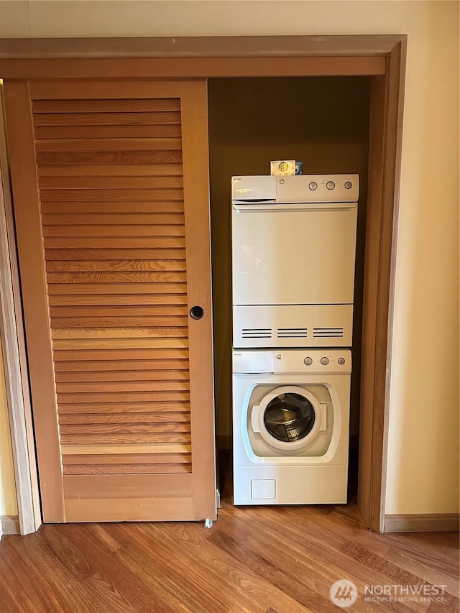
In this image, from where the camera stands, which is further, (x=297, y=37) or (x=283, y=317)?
(x=283, y=317)

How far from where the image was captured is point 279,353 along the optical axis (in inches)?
72.5

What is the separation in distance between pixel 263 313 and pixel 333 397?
0.50m

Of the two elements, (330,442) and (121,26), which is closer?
(121,26)

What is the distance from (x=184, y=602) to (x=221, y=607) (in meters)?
0.13

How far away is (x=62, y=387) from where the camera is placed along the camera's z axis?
5.81 ft

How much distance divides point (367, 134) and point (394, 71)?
71cm

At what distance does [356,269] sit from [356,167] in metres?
0.54

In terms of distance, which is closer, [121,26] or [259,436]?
[121,26]

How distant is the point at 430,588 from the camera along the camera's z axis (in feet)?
5.04

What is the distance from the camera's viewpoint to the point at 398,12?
4.89 feet

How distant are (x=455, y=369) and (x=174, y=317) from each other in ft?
3.84

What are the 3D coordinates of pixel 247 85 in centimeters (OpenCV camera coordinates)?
(9, -116, 220)

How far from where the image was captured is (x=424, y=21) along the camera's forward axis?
1.49 m

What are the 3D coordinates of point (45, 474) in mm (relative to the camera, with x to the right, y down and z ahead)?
(-802, 732, 1830)

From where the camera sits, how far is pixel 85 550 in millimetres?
1729

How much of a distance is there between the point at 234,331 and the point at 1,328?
3.09ft

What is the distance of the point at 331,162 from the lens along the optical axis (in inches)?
87.7

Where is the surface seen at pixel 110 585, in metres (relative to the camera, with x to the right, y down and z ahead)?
(-0.44, 1.03, 1.56)

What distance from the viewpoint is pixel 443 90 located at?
1529mm

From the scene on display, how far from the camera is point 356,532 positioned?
1.82 meters
